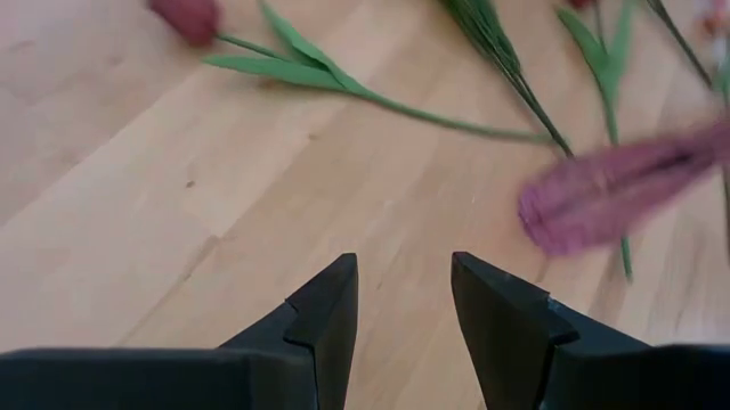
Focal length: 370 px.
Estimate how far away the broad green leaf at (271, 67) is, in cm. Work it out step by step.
Real span ≈ 8.8 cm
Endpoints: (216, 55), (339, 83)
Span in pixels = √((339 - 216)² + (83 - 55)²) = 126 px
Depth = focal length · real span / span in pixels = 370 · 8.8 / 126 = 25.8 cm
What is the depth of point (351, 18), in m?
0.308
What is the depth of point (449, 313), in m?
0.248
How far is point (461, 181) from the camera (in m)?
0.283
